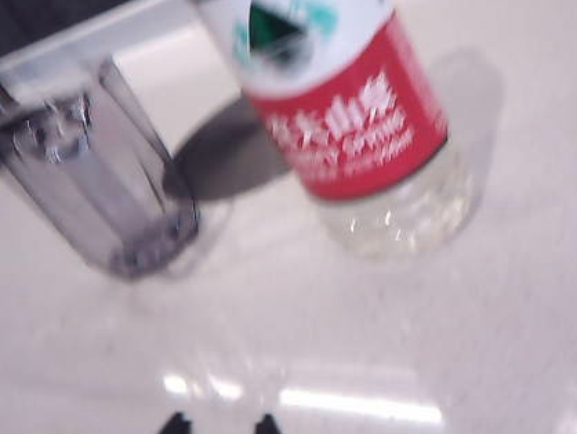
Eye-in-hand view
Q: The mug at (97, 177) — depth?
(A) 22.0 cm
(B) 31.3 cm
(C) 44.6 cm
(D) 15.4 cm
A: (B) 31.3 cm
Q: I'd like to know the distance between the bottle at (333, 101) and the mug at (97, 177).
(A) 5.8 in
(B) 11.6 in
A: (A) 5.8 in
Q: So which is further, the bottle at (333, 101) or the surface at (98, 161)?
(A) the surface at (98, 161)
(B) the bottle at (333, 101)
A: (A) the surface at (98, 161)
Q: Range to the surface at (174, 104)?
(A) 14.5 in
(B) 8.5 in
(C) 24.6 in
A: (C) 24.6 in
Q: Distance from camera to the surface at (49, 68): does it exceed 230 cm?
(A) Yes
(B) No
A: (B) No
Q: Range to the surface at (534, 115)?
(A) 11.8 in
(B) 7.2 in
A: (A) 11.8 in
